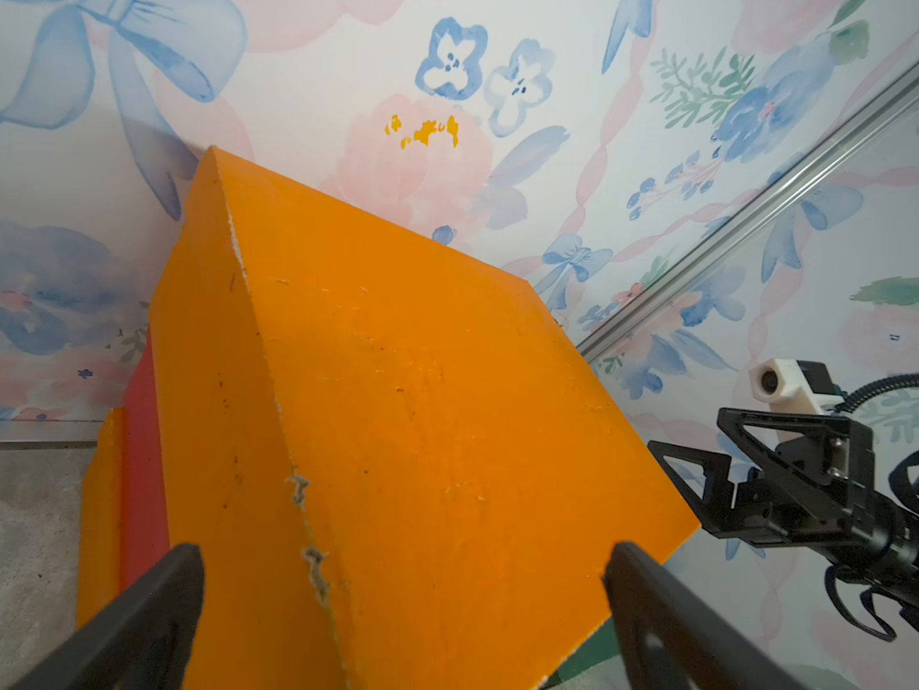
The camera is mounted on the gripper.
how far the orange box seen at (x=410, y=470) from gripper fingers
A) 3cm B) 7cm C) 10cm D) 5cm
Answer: B
